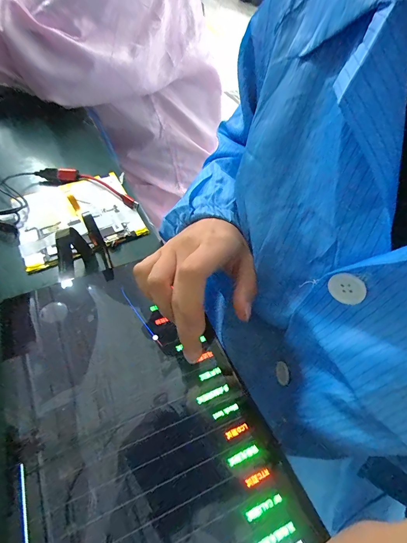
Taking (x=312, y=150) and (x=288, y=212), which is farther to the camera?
(x=288, y=212)

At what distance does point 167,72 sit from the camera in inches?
21.50

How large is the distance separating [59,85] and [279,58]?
0.45 metres

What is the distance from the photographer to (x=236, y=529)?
0.531 ft

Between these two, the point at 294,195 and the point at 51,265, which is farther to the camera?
the point at 51,265

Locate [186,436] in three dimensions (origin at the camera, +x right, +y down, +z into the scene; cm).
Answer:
(-1.1, 10.6, 18.9)

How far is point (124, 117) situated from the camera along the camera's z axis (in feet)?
1.99

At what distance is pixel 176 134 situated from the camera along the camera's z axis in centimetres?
67.6

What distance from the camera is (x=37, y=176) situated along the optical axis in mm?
384

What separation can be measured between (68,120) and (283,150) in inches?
18.91

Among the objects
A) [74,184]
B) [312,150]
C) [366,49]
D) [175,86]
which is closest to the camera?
[366,49]

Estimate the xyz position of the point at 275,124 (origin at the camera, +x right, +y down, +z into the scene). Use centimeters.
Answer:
(4.6, -9.5, 18.9)

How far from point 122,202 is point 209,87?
0.48 meters

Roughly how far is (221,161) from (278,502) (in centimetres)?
27.9

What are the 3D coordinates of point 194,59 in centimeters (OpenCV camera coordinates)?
(-1.7, -41.9, 57.9)

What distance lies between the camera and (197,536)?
0.16 metres

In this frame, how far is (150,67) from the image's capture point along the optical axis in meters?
0.52

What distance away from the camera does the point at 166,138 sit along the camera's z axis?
65.7 cm

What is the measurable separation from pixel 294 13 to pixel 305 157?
0.10 meters

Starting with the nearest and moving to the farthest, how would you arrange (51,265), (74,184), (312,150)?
(312,150) < (51,265) < (74,184)

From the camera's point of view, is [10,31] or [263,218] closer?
[263,218]

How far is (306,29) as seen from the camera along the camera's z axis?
166 millimetres

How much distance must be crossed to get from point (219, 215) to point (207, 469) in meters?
0.18
